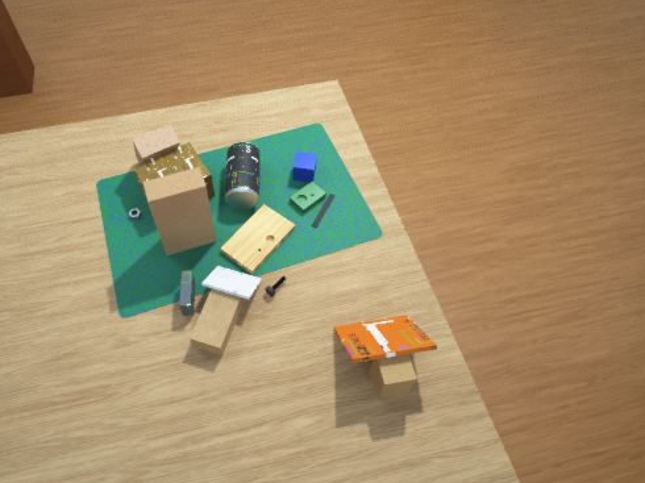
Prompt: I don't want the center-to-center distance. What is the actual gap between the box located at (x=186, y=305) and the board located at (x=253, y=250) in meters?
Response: 0.072 m

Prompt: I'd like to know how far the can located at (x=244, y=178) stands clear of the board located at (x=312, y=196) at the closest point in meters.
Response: 0.059 m

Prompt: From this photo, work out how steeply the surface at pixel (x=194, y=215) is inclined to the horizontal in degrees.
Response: 90 degrees

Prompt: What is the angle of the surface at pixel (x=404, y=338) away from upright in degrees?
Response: 45 degrees

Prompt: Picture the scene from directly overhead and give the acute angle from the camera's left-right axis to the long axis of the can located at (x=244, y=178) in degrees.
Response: 87 degrees

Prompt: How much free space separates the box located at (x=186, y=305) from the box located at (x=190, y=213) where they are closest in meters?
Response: 0.061 m

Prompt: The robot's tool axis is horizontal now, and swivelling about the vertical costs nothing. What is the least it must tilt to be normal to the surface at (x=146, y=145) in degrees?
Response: 66 degrees

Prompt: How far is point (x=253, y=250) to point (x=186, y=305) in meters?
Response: 0.159 m

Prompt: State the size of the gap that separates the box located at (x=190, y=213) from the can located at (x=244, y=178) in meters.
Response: 0.041 m

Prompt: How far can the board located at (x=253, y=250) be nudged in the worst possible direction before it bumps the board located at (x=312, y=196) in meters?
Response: 0.035 m

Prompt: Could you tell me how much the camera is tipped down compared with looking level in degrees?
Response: 58 degrees

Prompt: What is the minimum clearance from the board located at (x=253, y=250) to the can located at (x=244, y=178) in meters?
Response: 0.010 m

